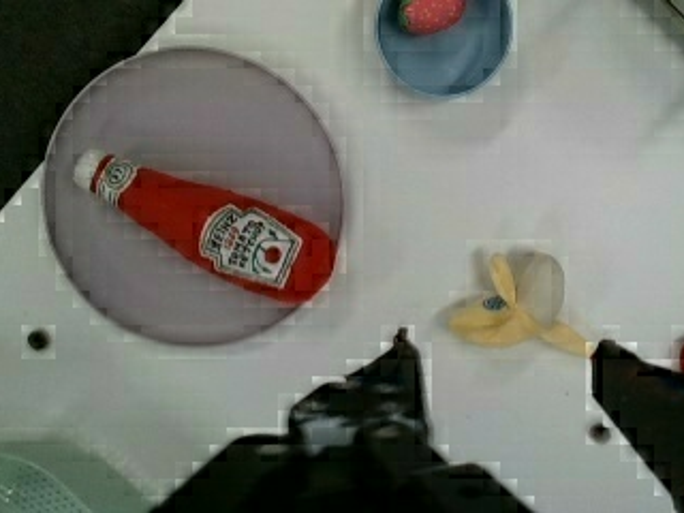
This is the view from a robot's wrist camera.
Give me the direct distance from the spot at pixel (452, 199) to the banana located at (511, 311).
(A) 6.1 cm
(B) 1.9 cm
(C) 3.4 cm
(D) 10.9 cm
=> (D) 10.9 cm
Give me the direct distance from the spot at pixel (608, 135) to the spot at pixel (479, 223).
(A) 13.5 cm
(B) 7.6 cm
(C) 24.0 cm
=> (A) 13.5 cm
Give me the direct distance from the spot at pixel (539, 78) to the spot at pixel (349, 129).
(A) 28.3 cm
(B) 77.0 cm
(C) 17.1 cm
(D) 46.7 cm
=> (C) 17.1 cm
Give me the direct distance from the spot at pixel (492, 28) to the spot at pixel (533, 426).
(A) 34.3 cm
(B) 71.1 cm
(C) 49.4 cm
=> (A) 34.3 cm
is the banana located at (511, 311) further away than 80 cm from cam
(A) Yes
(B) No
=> (B) No
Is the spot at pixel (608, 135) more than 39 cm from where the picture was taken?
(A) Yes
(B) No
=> (A) Yes
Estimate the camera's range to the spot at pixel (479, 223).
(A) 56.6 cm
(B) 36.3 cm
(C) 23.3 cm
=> (A) 56.6 cm
